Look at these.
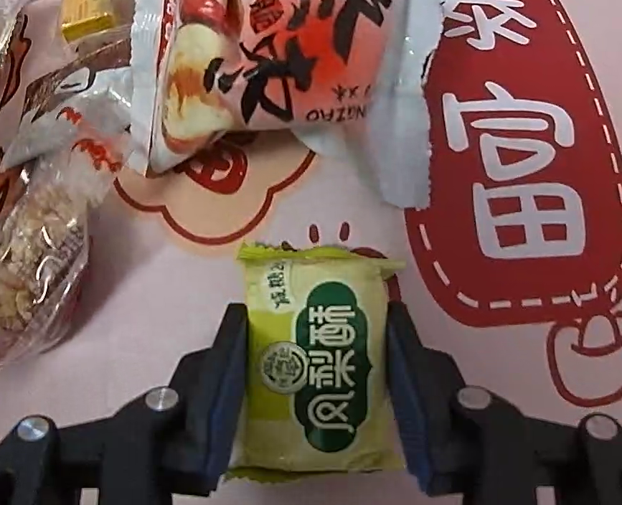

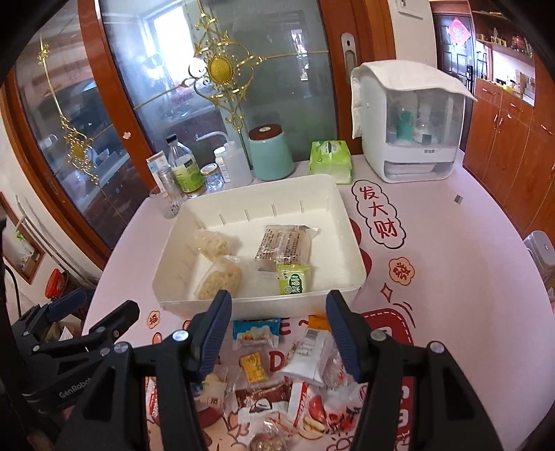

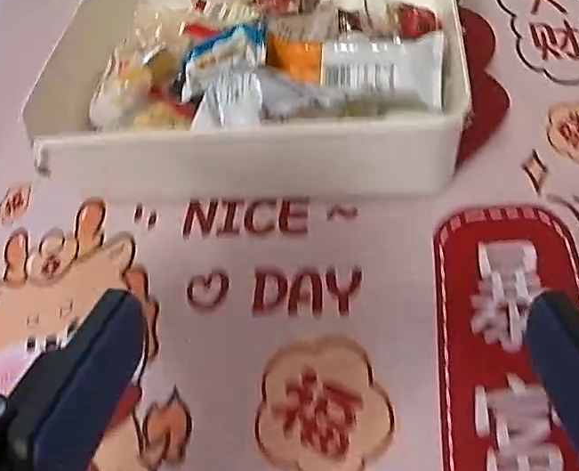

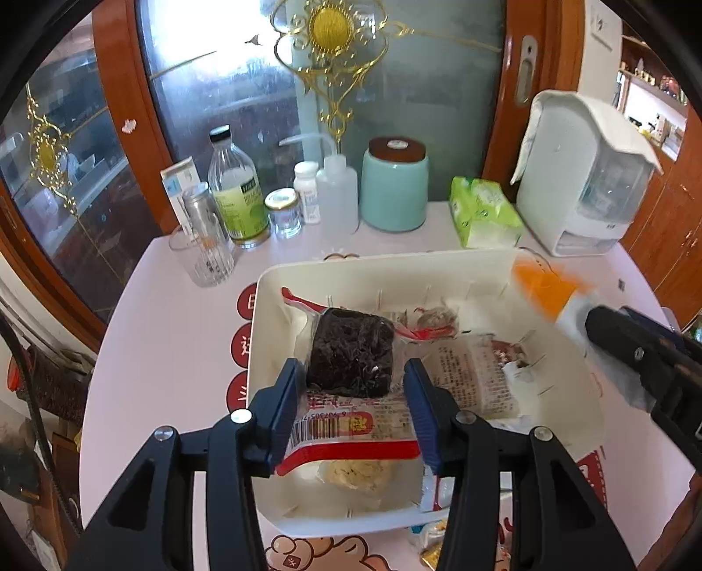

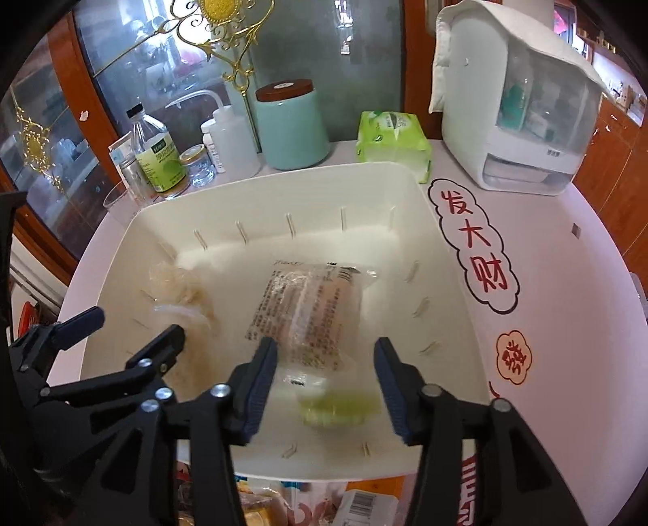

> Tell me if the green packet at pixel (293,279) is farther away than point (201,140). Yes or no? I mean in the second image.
no
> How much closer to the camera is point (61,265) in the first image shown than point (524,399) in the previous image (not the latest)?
4.9 inches
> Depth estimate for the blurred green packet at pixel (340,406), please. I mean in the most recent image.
approx. 7.3 inches
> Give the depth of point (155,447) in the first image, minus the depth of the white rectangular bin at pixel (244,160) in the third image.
-10.5 inches
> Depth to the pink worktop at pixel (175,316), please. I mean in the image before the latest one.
approx. 13.5 inches
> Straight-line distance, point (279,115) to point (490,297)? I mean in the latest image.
approx. 13.8 inches
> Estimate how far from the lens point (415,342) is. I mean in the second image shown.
approx. 9.3 inches
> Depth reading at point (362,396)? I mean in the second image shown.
approx. 6.4 inches
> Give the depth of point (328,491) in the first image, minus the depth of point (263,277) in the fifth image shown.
-5.7 inches
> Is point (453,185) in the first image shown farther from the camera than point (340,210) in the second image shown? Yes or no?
no
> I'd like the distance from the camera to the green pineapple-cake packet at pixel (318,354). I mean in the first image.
approx. 4.3 inches
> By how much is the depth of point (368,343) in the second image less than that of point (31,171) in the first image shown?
3.2 inches
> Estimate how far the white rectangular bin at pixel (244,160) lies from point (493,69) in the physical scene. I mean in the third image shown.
approx. 8.6 inches
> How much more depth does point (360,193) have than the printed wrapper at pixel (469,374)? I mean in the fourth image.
approx. 7.1 inches
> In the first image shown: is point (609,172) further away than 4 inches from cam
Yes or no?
yes
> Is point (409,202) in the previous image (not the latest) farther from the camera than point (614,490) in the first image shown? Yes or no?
yes
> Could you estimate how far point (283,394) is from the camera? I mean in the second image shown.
approx. 8.7 inches
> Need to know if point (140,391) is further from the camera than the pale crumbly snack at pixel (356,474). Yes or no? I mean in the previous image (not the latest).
yes
